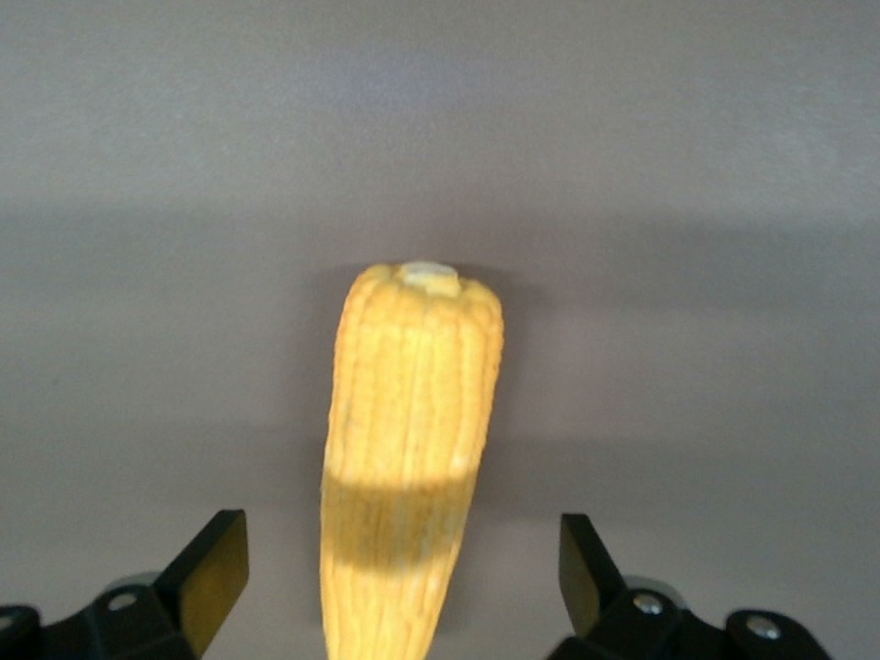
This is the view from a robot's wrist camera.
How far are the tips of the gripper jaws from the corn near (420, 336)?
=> about 2.5 inches
